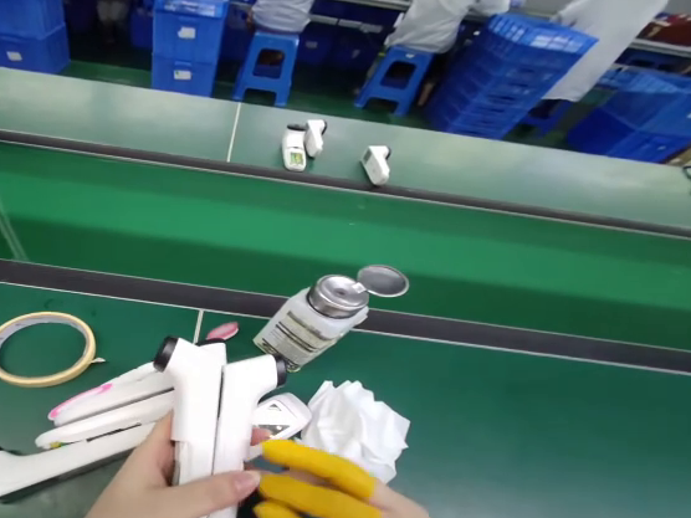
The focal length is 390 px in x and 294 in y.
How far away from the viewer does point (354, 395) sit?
0.352 meters

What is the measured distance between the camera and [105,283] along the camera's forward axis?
336 mm

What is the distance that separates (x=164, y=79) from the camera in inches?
94.93

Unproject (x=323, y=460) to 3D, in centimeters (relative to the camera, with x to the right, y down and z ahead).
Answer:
(-1.0, 14.1, 20.3)

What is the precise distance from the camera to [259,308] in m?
0.375

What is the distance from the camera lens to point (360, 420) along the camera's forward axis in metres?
0.313

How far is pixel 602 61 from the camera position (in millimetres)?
3288

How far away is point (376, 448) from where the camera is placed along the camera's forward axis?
31.8cm

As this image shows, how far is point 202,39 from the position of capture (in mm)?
2250

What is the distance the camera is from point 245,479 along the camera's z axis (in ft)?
0.601

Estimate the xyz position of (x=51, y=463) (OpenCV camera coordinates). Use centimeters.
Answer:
(-17.9, 17.4, 18.7)
